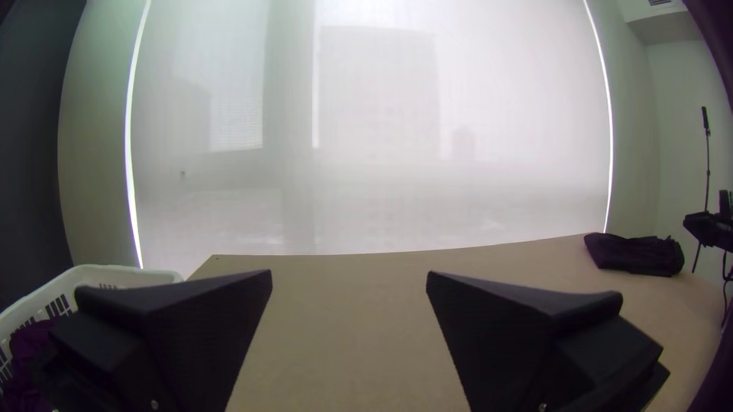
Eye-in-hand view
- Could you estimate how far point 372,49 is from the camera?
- About 58.8 cm
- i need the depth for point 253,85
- About 58.5 cm
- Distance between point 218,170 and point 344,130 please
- About 34.4 cm
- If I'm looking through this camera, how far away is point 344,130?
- About 63.4 cm
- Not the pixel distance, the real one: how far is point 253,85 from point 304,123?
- About 17.4 cm
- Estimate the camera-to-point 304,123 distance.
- About 62.1 cm
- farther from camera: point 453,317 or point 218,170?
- Point 218,170
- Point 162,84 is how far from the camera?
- About 55.3 cm
